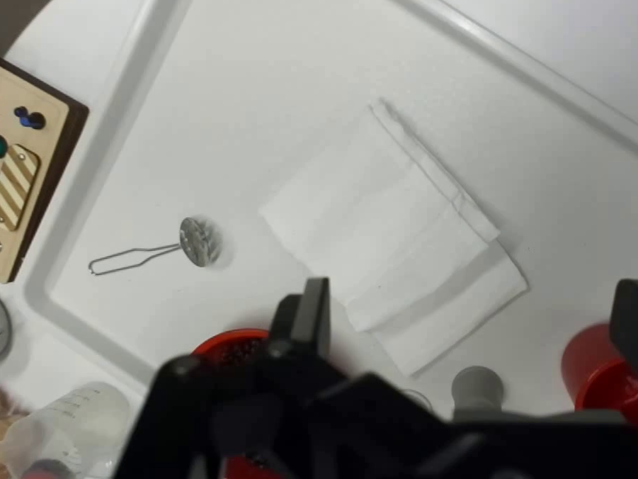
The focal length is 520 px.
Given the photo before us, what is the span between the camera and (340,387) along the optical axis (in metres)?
0.098

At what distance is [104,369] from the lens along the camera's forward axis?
554mm

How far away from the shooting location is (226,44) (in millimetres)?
470

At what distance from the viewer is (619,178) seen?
0.400 meters

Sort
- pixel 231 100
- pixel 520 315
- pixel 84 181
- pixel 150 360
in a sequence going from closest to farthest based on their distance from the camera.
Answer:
pixel 520 315
pixel 231 100
pixel 84 181
pixel 150 360

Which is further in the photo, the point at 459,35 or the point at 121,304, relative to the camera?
the point at 121,304

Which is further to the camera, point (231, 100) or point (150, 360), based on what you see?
point (150, 360)

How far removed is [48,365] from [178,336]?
0.532 ft

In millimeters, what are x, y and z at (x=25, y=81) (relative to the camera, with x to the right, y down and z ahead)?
(-260, -142, 493)

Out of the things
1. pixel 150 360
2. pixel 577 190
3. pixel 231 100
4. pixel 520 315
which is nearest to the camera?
pixel 577 190

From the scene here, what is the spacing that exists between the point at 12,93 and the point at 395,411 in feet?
1.725

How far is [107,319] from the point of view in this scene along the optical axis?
560 mm

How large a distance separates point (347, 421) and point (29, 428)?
0.507 meters

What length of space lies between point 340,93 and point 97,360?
14.27 inches

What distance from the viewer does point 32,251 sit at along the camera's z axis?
1.760 ft

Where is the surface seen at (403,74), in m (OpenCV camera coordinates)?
(0.072, -0.140, 0.435)

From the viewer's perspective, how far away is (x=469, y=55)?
0.416 meters

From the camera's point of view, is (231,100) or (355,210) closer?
(355,210)

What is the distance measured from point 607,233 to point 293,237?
0.869ft

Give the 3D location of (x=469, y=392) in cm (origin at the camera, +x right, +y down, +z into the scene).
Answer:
(12.8, 13.1, 43.4)

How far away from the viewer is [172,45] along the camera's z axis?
0.482 meters

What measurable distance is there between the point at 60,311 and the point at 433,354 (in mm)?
386

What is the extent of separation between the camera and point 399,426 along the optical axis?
3.41 inches
